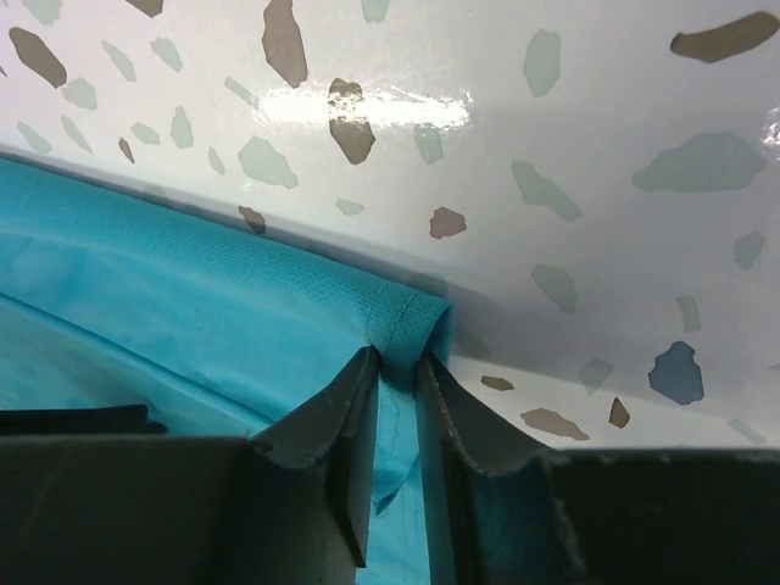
What is the distance between the camera and the teal cloth at (137, 301)?
Answer: roughly 215 millimeters
What's the lateral misalignment of the teal cloth at (137, 301) relative to the jaws?
Answer: left: 117 millimeters
